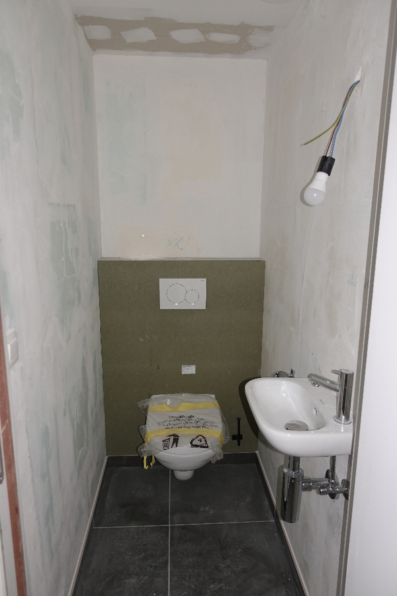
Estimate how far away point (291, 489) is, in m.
1.157
